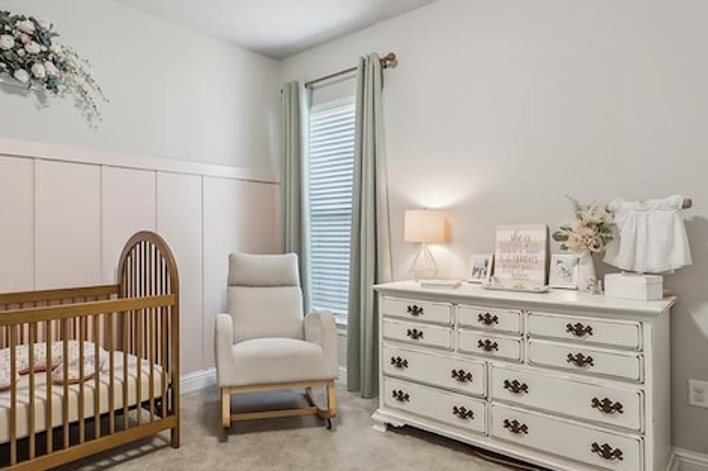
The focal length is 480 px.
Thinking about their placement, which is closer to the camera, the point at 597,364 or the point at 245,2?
the point at 597,364

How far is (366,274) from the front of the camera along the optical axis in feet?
11.2

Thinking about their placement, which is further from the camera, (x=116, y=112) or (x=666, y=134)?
(x=116, y=112)

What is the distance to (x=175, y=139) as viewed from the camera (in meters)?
3.41

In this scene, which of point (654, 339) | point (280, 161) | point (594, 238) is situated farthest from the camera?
point (280, 161)

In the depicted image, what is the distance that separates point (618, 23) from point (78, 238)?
3.24 metres

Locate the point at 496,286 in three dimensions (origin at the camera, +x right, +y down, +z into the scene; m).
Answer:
(0.76, 0.28, 2.63)

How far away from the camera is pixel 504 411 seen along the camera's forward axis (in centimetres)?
237

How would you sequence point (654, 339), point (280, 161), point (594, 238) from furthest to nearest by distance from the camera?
1. point (280, 161)
2. point (594, 238)
3. point (654, 339)

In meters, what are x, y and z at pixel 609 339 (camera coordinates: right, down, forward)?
(1.06, 0.44, 2.09)

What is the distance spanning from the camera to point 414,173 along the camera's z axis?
11.0ft

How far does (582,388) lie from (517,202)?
1.14m

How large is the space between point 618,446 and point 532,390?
38cm

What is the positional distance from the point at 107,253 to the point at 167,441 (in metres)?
1.25

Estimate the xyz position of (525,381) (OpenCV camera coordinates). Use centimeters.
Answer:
(80, 69, 231)

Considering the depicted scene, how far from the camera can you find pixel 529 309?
7.60 feet

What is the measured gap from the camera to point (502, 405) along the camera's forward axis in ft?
7.78

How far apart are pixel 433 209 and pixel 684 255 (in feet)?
4.45

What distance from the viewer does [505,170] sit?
2.95 metres

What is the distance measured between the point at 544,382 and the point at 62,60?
10.4ft

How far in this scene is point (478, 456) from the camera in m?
2.47

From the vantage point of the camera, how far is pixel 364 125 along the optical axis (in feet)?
11.3

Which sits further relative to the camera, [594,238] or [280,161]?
[280,161]
